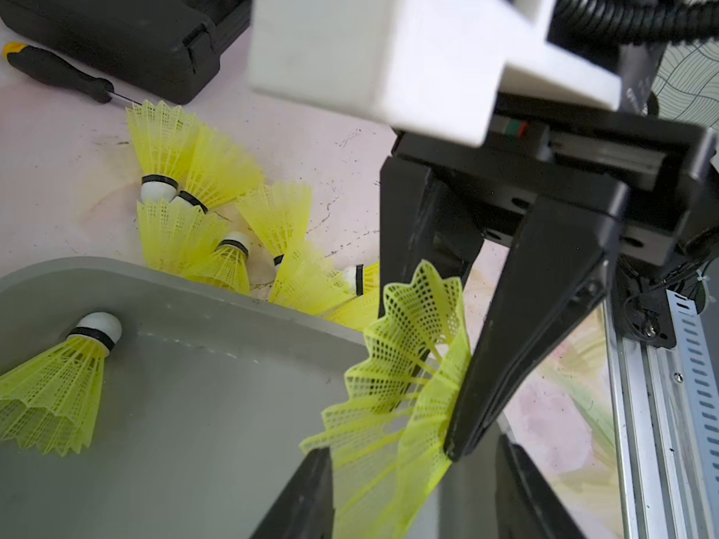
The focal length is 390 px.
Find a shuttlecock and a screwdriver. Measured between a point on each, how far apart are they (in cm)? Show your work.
Shuttlecock: at (40, 404), depth: about 21.1 cm
Screwdriver: at (28, 58), depth: about 35.2 cm
Offset across the image: about 27.9 cm
Depth offset = 35.2 - 21.1 = 14.1 cm
Total distance = sqrt(offset across the image^2 + depth offset^2) = sqrt(27.9^2 + 14.1^2) = 31.3 cm
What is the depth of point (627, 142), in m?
0.10
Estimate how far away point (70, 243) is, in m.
0.31
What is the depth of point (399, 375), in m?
0.12
